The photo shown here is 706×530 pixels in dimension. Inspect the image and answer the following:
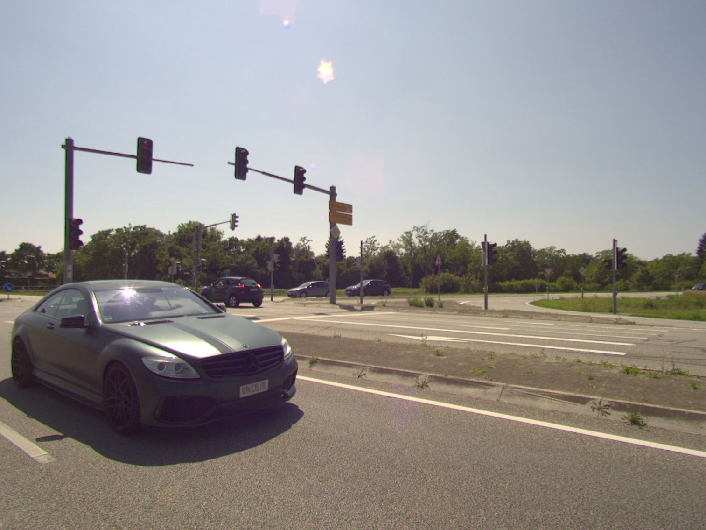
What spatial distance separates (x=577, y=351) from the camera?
27.4ft

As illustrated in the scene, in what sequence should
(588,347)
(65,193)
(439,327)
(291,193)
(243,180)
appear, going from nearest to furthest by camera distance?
(588,347) → (439,327) → (65,193) → (243,180) → (291,193)

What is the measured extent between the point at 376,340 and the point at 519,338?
3.05 metres

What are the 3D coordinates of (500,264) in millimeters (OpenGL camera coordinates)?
(24252, 86, -78046)

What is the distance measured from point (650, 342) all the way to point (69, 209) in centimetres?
1805

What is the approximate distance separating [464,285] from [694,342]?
211 feet

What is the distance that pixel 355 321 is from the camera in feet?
49.1

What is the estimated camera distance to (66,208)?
54.0 feet

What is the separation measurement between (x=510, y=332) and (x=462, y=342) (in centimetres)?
253

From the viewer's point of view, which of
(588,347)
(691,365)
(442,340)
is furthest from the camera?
(442,340)

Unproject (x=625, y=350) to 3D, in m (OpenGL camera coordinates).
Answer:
(4.84, -1.48, -8.54)

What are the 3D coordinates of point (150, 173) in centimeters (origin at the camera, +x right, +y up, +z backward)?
(-832, 366, -1872)

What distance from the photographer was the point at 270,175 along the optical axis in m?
22.4

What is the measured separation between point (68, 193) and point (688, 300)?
53.6m

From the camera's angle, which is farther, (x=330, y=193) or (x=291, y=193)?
(x=330, y=193)

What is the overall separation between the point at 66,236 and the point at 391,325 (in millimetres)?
12251

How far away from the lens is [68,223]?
1620 cm

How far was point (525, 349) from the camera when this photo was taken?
874cm

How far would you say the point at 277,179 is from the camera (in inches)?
900

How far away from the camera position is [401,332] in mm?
11363

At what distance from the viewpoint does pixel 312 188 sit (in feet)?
81.0

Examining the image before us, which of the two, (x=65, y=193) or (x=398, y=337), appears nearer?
(x=398, y=337)
